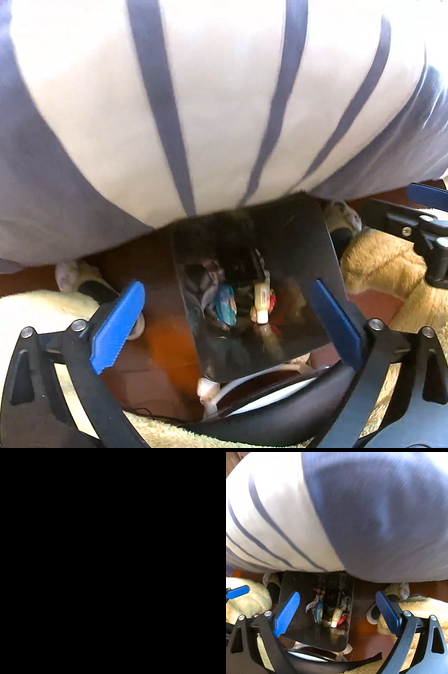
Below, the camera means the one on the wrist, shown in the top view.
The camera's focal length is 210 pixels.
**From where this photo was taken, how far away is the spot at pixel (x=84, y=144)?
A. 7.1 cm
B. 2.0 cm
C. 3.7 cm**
A. 7.1 cm

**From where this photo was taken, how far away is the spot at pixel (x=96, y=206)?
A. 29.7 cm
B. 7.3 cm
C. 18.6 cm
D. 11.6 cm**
D. 11.6 cm

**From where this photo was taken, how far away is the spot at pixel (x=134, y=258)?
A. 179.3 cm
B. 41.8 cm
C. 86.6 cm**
B. 41.8 cm

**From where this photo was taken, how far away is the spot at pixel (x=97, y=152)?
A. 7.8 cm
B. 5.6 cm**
A. 7.8 cm

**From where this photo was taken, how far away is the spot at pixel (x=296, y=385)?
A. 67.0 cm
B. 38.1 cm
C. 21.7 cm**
C. 21.7 cm

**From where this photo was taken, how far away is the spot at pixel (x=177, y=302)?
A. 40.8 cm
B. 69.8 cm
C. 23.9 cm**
A. 40.8 cm

